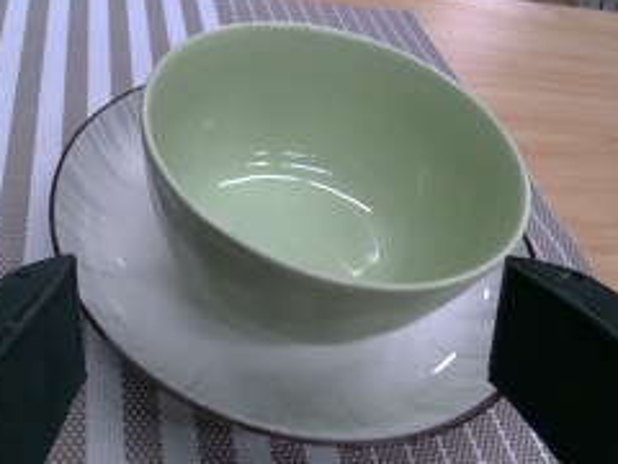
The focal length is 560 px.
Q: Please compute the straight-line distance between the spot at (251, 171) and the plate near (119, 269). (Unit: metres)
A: around 0.07 metres
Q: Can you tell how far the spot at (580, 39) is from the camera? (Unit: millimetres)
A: around 476 millimetres
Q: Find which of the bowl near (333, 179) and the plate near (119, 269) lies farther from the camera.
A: the bowl
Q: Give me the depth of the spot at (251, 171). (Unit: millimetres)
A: around 228 millimetres
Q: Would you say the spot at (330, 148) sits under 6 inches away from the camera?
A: no
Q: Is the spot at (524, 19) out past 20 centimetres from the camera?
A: yes
